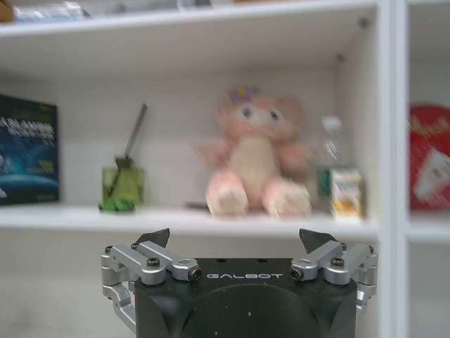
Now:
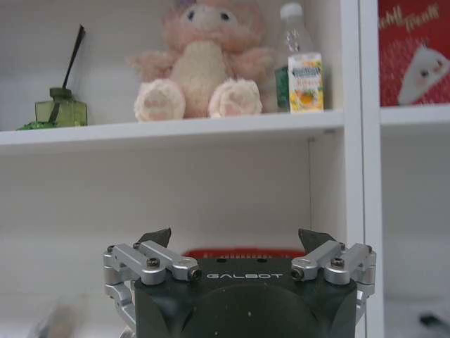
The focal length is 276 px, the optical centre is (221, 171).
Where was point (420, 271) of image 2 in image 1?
[413, 302]
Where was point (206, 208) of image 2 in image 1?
[244, 248]
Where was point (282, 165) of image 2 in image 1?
hidden
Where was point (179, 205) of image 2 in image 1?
[222, 244]
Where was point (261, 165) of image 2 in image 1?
hidden
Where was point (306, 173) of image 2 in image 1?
hidden
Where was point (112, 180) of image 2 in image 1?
hidden
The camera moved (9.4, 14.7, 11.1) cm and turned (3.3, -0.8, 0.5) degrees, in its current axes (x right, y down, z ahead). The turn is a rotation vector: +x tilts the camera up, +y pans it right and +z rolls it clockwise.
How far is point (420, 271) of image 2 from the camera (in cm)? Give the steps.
In image 1: (413, 302)
Lens distortion: small
Corrected for the turn = (413, 302) rotated by (-3.3, 0.8, -0.5) degrees = (426, 322)
Shift in y = 322 - 271 = 51 px
Pixels from centre = 322 - 171 = 151 px
Depth = (focal length * move down - pixels from centre * move ahead) / shift = (276 * 14.7 - 151 * 11.1) / 51 = (4057.2 - 1676.1) / 51 = 2381.1 / 51 = 46.7 cm
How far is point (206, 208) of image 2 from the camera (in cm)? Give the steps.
In image 1: (244, 248)
Lens distortion: small
Corrected for the turn = (244, 248) rotated by (-3.3, 0.8, -0.5) degrees = (249, 265)
Shift in y = 265 - 208 = 57 px
Pixels from centre = 265 - 171 = 94 px
Depth = (focal length * move down - pixels from centre * move ahead) / shift = (276 * 14.7 - 94 * 11.1) / 57 = (4057.2 - 1043.4) / 57 = 3013.8 / 57 = 52.9 cm
